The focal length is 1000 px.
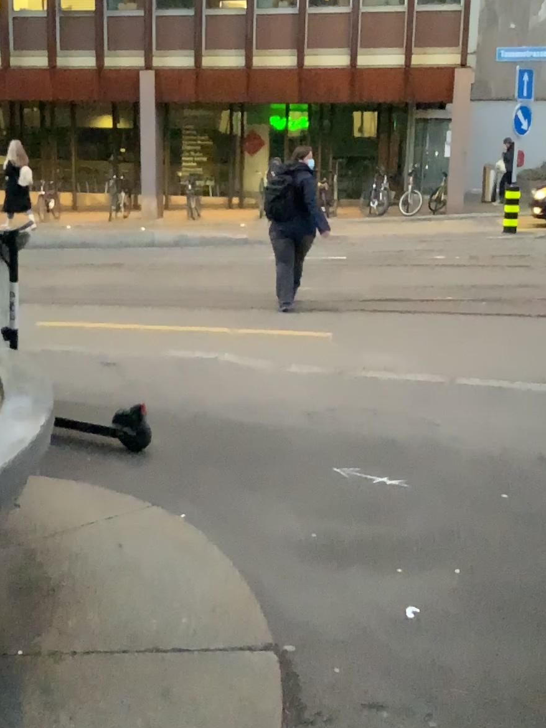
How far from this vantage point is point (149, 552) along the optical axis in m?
3.86

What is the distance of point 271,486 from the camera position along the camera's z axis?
458cm

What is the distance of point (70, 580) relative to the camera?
359 centimetres

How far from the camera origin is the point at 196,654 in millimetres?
3114

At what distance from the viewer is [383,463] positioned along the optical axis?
16.1ft

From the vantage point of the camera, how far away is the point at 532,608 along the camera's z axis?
346 centimetres

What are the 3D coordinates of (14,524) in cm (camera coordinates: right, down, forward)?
(-107, 66, 406)

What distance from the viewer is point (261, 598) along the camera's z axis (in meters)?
3.51

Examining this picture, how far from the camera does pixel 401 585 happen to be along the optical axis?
3.65 metres

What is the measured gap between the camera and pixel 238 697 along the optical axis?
2888 millimetres
